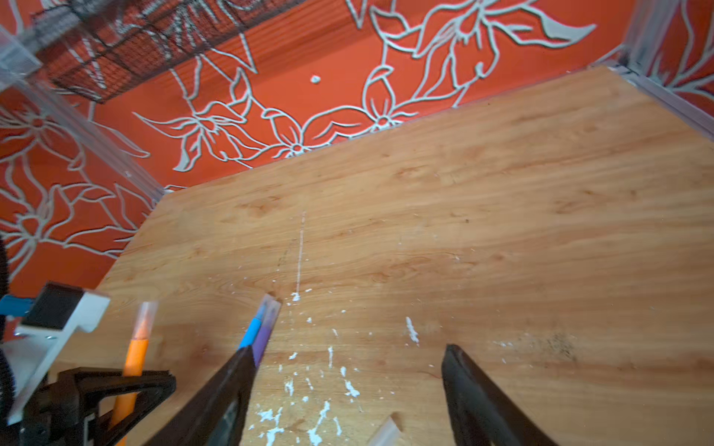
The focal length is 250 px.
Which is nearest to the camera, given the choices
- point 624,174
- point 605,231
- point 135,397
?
point 135,397

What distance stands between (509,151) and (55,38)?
2.820 feet

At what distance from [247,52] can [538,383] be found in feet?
2.155

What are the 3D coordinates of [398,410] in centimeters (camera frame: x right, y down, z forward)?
(5.0, 18.1, 24.8)

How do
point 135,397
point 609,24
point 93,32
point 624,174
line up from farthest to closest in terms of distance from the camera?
point 93,32 → point 609,24 → point 624,174 → point 135,397

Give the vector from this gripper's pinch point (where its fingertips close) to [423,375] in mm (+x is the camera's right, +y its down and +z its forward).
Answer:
(78, 105, 164)

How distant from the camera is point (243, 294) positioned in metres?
0.414

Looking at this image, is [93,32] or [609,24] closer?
[609,24]

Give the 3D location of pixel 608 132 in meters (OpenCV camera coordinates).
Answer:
(0.370, -0.111, 0.355)

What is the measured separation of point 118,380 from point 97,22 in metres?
0.592

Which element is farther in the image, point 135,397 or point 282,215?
point 282,215

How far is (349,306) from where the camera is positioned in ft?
1.099

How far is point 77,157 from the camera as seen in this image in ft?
2.097

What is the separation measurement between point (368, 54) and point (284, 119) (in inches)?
9.45

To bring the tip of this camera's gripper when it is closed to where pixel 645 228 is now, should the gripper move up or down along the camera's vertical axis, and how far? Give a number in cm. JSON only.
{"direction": "up", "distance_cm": 3.7}

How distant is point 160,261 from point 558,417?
27.59 inches

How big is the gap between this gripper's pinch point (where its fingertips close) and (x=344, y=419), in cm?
22.1

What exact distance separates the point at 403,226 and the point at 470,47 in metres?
0.361

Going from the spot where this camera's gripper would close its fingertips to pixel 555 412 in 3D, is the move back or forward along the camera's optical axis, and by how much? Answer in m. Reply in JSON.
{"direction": "forward", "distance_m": 0.115}

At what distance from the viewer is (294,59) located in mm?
515

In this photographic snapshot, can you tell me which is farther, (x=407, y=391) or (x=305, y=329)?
(x=305, y=329)

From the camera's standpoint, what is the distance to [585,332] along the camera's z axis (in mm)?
234

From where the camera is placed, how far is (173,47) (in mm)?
495

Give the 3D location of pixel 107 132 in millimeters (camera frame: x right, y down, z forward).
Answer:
(-649, -211, 672)

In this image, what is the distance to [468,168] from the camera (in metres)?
0.409

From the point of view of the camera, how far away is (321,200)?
19.36 inches

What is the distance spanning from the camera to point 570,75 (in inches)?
17.89
